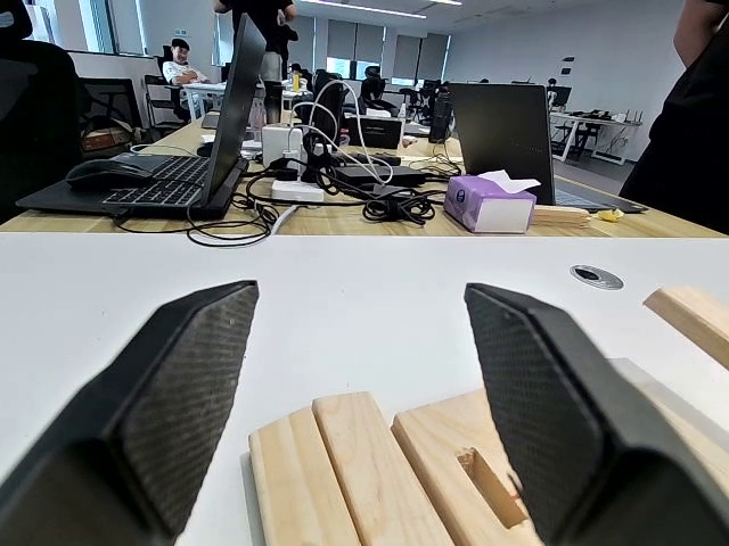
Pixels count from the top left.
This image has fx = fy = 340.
[INFO] farther object (point (310, 383) | point (280, 157)): Point (280, 157)
[INFO] viewer distance to point (546, 157): 25 in
[INFO] farthest of point (491, 495) and point (238, 48): Point (238, 48)
